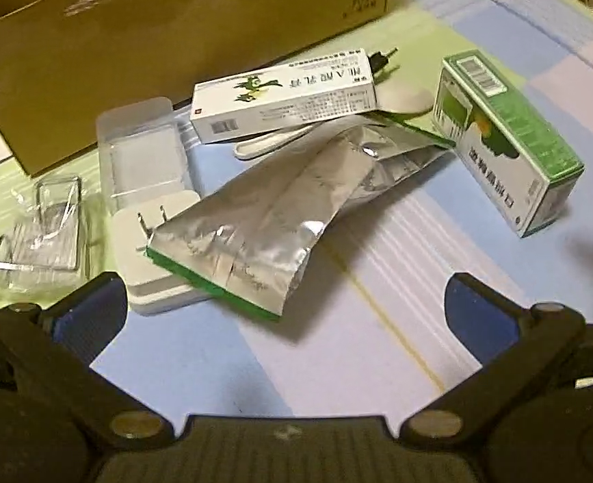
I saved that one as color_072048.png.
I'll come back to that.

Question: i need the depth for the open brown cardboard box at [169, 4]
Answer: 293mm

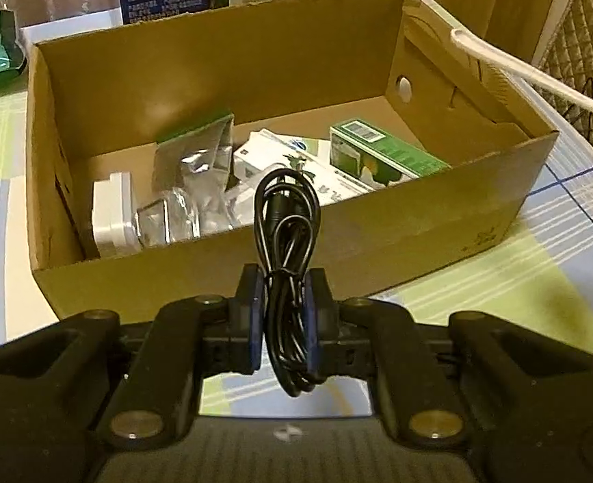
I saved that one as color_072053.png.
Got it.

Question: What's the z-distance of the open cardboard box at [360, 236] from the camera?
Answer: 296mm

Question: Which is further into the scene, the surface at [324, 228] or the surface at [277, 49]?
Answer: the surface at [277, 49]

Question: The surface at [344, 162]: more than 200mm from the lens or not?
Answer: yep

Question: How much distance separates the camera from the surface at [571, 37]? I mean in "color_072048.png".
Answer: 399mm

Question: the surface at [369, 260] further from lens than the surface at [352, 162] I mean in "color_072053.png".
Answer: nope

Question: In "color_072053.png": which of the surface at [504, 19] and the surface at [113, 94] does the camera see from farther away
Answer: the surface at [504, 19]

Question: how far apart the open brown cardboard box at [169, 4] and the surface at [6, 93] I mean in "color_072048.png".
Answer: 120mm

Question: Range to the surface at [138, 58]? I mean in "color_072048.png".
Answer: 313mm

